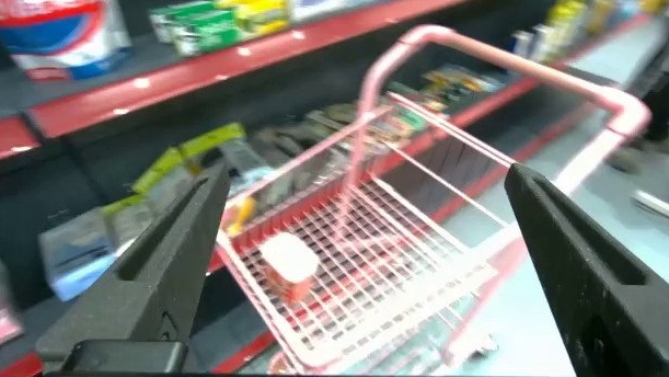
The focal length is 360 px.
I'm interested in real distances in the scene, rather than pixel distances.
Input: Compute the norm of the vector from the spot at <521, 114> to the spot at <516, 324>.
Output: 115.0 cm
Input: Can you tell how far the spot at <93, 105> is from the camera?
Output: 48.4 cm
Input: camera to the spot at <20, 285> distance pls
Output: 83.7 cm
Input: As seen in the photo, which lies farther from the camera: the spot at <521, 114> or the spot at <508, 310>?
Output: The spot at <521, 114>
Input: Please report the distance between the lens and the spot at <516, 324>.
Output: 114.0 cm
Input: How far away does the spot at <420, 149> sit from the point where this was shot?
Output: 111.9 cm
